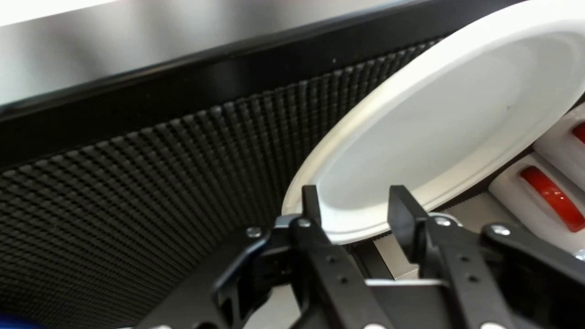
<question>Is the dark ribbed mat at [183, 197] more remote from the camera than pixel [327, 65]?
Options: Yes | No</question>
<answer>Yes</answer>
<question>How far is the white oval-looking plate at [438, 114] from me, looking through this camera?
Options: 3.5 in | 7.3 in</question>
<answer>7.3 in</answer>
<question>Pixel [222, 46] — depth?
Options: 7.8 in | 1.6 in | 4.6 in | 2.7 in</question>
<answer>4.6 in</answer>
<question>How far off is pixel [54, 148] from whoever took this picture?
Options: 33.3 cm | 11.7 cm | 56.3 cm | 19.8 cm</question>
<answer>11.7 cm</answer>
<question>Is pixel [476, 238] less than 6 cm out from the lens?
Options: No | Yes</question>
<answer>No</answer>
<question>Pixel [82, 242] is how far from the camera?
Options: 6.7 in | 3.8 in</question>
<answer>6.7 in</answer>
